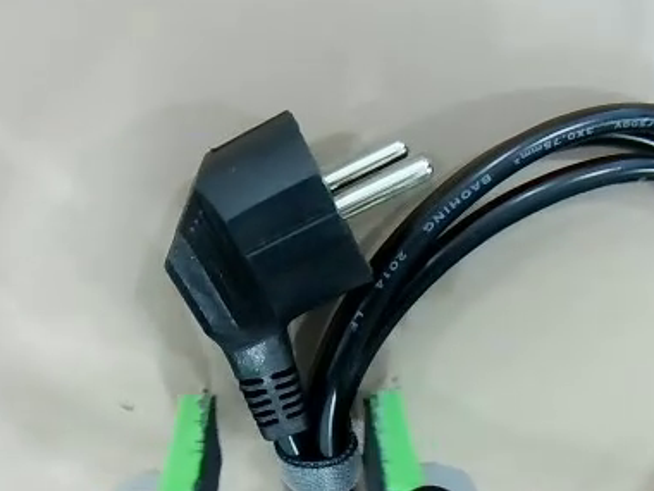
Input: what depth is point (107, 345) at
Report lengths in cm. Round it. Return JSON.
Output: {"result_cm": 15}
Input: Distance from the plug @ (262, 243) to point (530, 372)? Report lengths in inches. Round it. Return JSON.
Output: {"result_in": 3}
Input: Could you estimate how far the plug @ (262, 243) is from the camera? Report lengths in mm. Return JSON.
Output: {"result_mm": 112}
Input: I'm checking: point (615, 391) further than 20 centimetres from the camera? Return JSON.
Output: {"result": false}
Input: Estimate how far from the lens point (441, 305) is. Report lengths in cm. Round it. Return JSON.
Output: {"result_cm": 15}
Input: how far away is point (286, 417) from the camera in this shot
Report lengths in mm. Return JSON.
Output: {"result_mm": 137}
